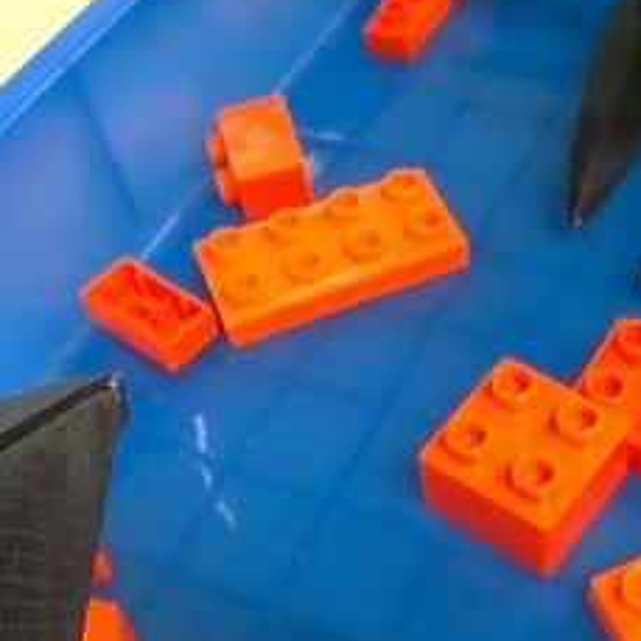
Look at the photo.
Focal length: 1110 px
How wide does the small orange brick at (524, 466) measure? My estimate is 1.3 inches.
What depth would a depth sensor at the camera report for the small orange brick at (524, 466)? The depth is 8.0 inches.
